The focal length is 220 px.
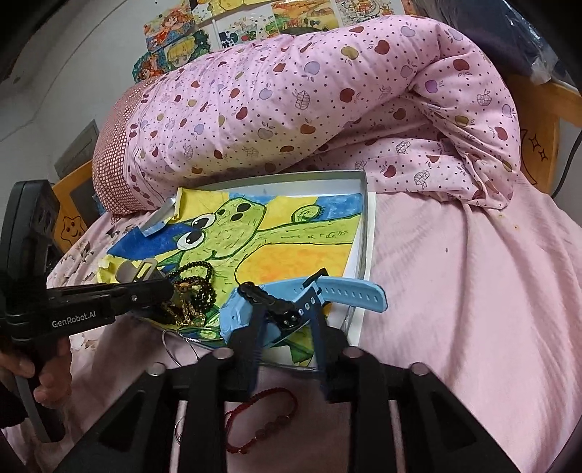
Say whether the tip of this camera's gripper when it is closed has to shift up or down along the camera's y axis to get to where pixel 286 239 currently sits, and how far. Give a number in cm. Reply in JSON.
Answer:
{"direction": "up", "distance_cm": 5.3}

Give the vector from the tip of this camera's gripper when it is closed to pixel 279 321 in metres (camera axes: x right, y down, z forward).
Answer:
(-0.006, 0.004, 0.002)

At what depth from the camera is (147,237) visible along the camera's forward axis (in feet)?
1.101

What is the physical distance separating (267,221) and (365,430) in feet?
0.886

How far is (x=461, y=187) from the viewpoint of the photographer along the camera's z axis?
0.193m

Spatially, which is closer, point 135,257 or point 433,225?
point 433,225

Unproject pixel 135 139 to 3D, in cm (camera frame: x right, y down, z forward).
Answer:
(-30.4, -23.0, 32.8)

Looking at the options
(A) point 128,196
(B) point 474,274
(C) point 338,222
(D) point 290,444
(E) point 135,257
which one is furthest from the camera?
(A) point 128,196

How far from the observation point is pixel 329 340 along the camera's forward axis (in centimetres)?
8.5

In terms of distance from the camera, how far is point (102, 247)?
400mm

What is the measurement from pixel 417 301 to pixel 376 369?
0.114m

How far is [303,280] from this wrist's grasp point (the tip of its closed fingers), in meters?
0.034

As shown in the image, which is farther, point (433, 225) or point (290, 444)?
point (433, 225)

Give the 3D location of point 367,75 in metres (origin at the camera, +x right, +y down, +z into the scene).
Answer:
(0.089, -0.199, 0.178)

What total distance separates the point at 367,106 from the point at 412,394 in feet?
0.948

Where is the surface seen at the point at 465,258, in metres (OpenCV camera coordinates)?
(0.167, 0.004, 0.162)

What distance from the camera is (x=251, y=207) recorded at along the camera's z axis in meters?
0.330

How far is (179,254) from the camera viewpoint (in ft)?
0.953

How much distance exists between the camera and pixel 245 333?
3.52 inches

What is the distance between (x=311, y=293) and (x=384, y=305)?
4.9 centimetres

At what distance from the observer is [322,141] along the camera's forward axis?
27.1 cm

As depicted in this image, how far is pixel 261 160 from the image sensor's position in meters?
0.307

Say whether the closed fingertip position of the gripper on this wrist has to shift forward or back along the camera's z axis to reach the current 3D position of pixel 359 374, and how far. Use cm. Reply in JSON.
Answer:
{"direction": "back", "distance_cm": 6.7}

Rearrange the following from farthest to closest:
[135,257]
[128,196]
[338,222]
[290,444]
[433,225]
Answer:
1. [128,196]
2. [135,257]
3. [338,222]
4. [433,225]
5. [290,444]

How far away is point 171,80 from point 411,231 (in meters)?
0.538

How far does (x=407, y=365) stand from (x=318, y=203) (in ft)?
0.740

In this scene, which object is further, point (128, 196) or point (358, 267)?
point (128, 196)
